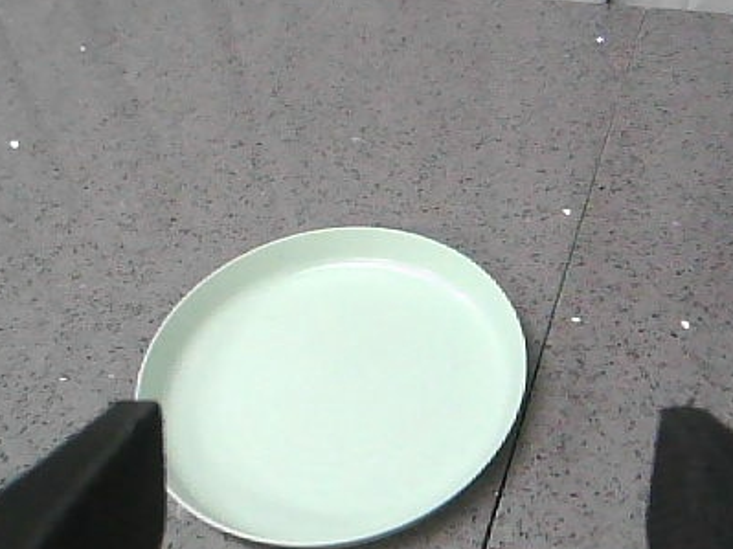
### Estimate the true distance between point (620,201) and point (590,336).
The distance is about 10.8 cm.

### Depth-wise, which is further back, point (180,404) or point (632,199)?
That's point (632,199).

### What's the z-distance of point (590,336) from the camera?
Its depth is about 46.2 cm.

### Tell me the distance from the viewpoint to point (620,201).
About 53.0 cm from the camera.

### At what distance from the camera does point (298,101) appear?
Its depth is about 64.2 cm.

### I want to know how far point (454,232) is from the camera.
53.4 cm.

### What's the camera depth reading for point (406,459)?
Somewhere near 41.8 cm.

